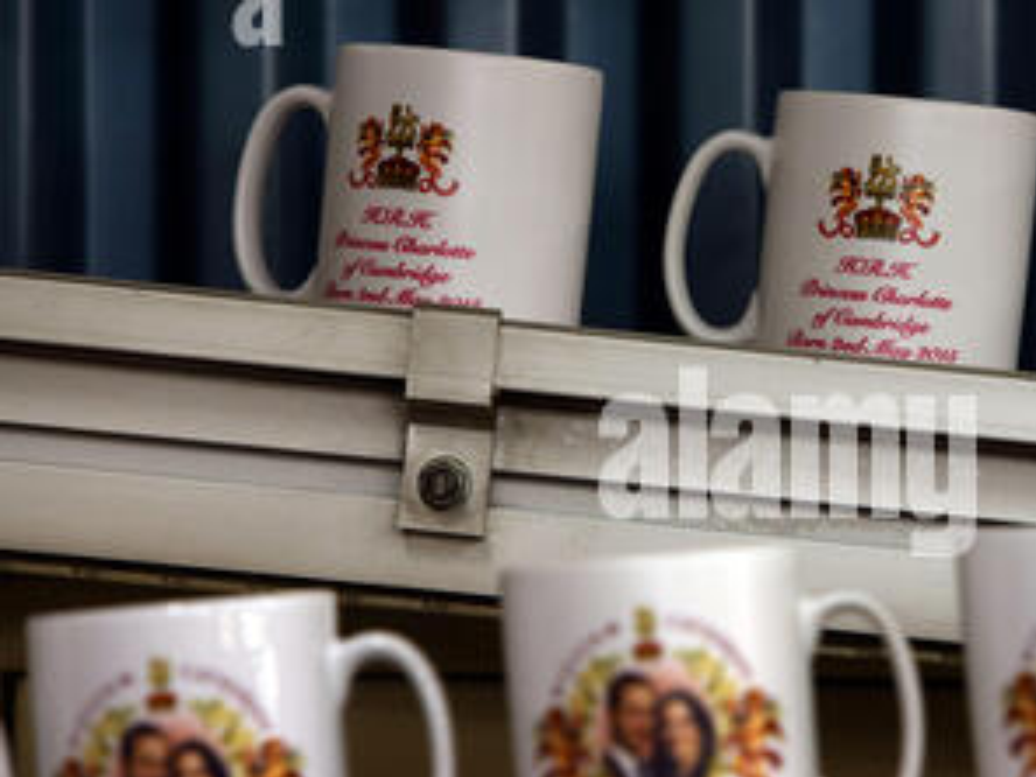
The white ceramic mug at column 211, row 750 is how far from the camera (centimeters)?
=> 109.0 centimeters.
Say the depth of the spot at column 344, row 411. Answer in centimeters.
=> 127.9 centimeters.
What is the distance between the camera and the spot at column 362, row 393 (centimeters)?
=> 127.9 centimeters.
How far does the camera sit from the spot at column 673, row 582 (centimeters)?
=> 108.7 centimeters.
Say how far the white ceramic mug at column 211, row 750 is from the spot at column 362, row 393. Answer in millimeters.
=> 216 millimeters.
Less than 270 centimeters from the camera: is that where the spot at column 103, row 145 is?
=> Yes.
